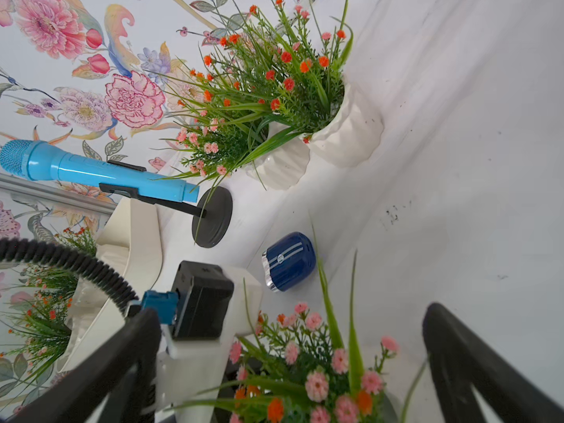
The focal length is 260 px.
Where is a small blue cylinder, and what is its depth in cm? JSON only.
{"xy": [289, 259], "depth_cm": 31.6}
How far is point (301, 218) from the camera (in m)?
0.36
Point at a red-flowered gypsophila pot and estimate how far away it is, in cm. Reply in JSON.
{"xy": [347, 141], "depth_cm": 29.6}
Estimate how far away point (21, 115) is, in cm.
60.1
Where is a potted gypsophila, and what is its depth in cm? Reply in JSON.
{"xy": [313, 382], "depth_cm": 13.2}
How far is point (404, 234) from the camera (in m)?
0.27
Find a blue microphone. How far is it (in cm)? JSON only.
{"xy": [31, 159], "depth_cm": 31.8}
